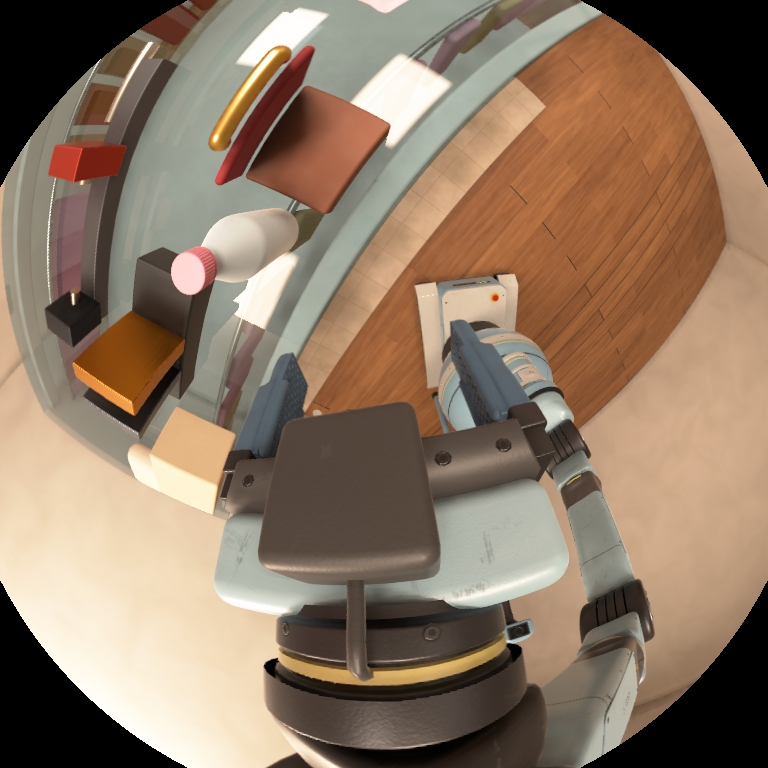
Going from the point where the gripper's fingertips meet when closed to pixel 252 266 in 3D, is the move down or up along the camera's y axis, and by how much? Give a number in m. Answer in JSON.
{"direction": "up", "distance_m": 0.092}

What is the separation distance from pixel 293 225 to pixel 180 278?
7.72 inches

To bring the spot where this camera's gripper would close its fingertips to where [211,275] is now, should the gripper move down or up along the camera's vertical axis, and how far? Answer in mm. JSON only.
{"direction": "up", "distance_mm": 63}

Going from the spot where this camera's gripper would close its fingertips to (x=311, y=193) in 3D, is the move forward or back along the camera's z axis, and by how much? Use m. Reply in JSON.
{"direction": "forward", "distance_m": 0.078}

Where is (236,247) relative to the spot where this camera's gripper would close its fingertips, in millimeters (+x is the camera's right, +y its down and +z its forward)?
(-118, -97, 17)

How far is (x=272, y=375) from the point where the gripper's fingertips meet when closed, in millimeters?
61

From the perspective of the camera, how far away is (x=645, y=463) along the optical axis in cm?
145.6

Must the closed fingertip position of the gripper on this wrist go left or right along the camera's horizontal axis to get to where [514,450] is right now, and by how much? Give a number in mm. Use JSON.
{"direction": "right", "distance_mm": 42}

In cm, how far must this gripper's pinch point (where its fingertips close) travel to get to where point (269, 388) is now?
6.5

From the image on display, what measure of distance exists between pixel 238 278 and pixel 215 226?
0.190ft

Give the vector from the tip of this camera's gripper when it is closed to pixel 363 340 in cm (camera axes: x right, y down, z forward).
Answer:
(-11.2, -23.3, 132.6)

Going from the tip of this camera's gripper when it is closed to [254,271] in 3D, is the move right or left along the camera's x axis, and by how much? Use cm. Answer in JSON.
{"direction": "left", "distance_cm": 11.9}

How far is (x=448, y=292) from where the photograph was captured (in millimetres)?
1107

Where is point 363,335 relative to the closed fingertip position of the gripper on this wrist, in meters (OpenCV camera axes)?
(-0.111, -0.259, 1.304)

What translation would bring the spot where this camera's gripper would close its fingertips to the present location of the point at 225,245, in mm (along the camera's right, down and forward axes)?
(-124, -96, 7)

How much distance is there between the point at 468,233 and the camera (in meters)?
1.106

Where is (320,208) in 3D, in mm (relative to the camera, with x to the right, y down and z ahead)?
(-74, -204, 249)

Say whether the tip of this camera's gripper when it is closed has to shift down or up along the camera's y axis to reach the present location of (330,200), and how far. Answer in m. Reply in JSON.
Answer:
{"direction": "up", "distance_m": 0.194}

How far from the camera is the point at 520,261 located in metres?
1.195

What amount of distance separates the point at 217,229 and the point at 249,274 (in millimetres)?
57
